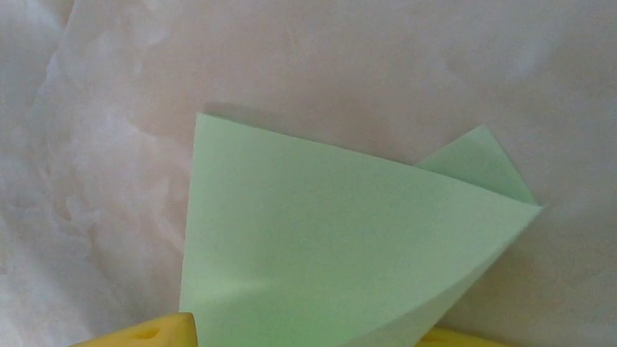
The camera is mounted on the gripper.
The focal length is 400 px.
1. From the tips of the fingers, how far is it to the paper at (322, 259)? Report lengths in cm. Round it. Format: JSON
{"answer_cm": 2}
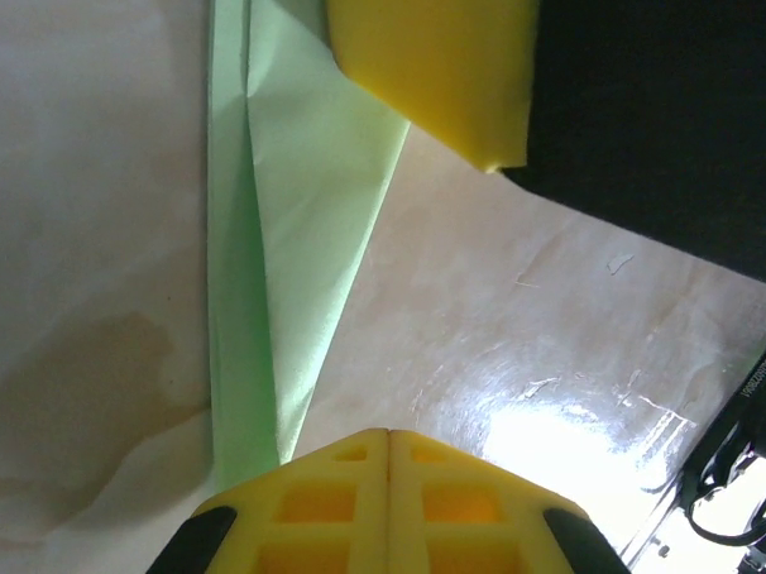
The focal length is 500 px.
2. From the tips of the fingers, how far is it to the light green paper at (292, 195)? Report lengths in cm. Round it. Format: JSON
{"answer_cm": 5}
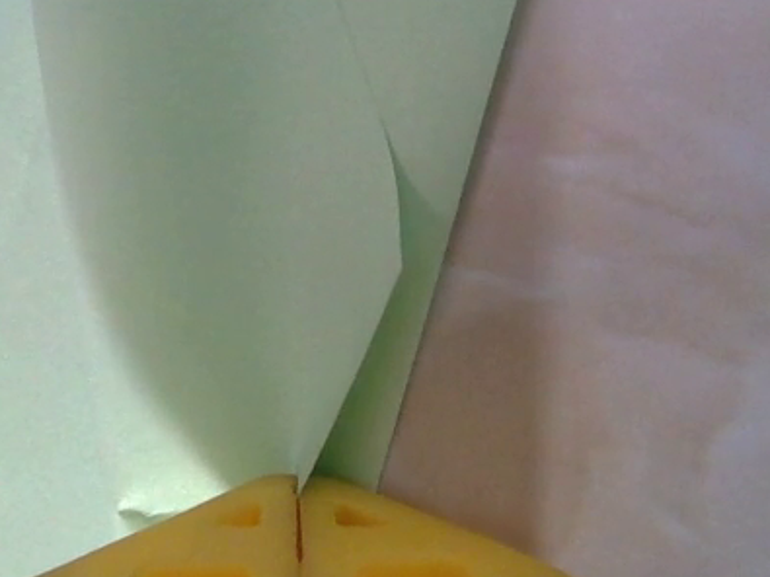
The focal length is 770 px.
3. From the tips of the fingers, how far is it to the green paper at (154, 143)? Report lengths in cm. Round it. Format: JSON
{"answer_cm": 5}
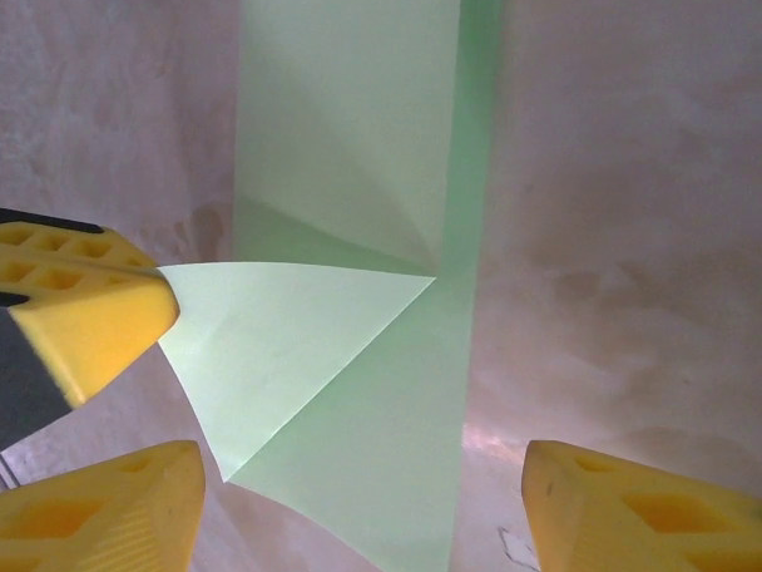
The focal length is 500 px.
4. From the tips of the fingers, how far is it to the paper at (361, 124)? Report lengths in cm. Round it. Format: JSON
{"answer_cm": 9}
